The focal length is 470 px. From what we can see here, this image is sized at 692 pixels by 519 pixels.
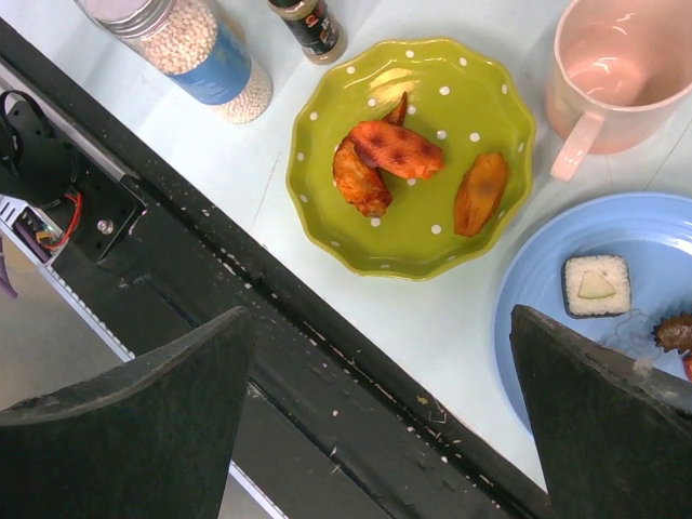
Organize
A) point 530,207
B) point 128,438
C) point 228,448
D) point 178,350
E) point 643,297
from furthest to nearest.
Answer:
point 530,207 → point 643,297 → point 228,448 → point 178,350 → point 128,438

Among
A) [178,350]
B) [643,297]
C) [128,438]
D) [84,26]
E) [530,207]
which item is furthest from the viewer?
[84,26]

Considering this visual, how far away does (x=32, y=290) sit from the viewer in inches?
18.86

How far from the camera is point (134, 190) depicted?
456 millimetres

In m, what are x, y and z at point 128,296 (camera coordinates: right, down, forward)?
(-0.197, 0.034, 0.438)

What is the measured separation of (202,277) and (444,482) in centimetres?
26.2

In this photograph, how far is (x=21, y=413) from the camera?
0.219ft

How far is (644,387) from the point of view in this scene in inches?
3.01

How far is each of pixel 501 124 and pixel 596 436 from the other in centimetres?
30.6

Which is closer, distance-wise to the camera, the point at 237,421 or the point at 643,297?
the point at 237,421

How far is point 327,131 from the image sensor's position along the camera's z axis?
15.57 inches

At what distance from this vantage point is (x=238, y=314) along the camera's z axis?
0.136 meters

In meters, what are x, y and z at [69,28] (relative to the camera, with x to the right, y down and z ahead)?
(-0.292, -0.246, 0.516)

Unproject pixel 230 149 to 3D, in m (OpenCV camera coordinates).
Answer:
(-0.104, -0.100, 0.433)

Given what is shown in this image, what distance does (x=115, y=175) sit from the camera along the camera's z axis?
1.535 feet

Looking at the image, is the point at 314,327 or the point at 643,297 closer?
the point at 643,297

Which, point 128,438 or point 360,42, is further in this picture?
point 360,42

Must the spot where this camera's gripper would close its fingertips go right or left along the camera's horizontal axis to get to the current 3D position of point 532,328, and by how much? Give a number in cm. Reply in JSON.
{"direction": "right", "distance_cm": 4.0}

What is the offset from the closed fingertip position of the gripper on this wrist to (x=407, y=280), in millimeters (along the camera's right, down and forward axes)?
(37, -1, 218)

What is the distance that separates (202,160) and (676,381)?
0.424m

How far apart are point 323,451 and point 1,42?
56.7 centimetres

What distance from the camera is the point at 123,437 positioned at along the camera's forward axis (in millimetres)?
77

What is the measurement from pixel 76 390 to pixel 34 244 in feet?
1.596

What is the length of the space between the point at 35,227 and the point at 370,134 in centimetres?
36.6

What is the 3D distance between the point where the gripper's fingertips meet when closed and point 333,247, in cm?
22.1

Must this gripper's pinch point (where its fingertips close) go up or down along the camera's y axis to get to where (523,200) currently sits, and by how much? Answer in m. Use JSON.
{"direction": "up", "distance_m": 0.060}

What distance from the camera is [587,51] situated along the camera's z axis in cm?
32.2
